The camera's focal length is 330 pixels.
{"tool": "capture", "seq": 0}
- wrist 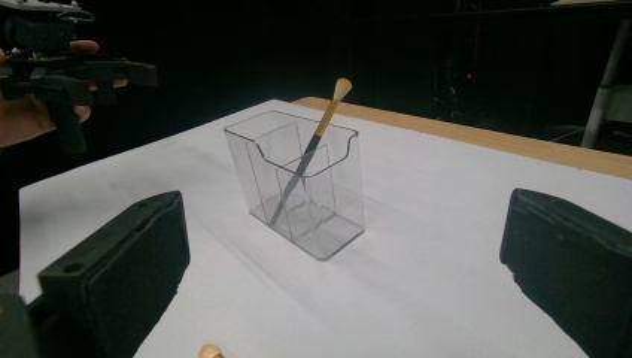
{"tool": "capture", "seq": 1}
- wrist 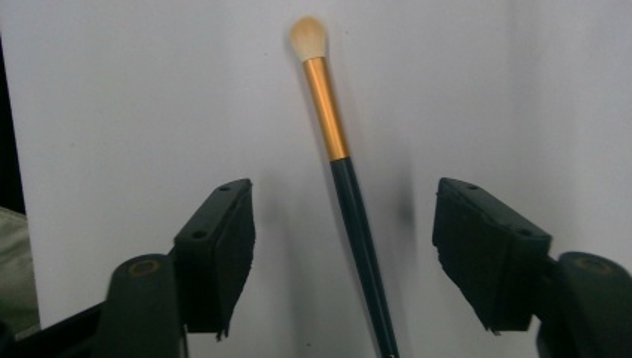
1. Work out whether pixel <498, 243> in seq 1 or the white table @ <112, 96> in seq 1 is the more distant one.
The white table @ <112, 96> in seq 1.
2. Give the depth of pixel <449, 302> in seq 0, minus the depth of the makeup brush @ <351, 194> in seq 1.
0.123 metres.
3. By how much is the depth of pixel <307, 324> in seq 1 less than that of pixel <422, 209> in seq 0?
0.207 metres.
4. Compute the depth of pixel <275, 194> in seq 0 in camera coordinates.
~0.293 metres.
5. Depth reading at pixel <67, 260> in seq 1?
~0.122 metres.
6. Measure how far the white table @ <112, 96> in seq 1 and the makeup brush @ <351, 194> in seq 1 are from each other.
~0.093 metres.
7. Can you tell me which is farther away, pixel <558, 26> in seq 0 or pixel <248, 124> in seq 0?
Pixel <558, 26> in seq 0.
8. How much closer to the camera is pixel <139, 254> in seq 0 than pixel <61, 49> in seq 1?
0.053 metres.
